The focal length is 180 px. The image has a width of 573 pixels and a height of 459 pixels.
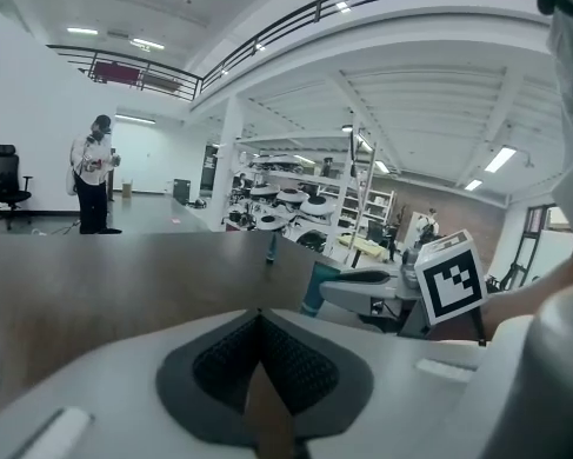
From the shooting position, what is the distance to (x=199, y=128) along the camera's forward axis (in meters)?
4.672

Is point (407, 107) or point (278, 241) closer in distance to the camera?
point (278, 241)

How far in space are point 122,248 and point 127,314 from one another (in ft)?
0.902

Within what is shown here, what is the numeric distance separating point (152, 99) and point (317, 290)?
5391mm

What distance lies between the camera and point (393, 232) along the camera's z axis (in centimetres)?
429.0

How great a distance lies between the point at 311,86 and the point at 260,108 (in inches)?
52.52

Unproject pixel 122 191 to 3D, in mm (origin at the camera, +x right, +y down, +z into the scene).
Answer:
(-4326, -1026, 3500)

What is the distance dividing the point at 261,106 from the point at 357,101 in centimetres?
194.2

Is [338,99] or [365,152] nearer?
[365,152]

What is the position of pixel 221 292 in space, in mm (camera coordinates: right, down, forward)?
(-138, 139, 358)

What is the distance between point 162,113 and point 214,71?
1740mm

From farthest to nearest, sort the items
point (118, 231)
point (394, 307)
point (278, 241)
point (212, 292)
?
point (118, 231), point (278, 241), point (212, 292), point (394, 307)

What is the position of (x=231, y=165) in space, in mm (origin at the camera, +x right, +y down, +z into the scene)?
(-863, -1029, 2628)

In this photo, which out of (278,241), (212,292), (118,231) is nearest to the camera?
(212,292)

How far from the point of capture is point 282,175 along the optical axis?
1.860m

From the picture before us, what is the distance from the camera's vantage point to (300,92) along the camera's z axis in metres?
2.476

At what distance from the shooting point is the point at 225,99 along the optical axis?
256.6cm

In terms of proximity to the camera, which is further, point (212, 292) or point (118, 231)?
point (118, 231)

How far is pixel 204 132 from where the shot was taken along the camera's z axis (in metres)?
4.811

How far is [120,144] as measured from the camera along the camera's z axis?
333.5 centimetres

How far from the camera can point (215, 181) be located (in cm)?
273.4

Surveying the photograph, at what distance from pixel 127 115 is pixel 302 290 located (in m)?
5.964

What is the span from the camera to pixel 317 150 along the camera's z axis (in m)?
2.219
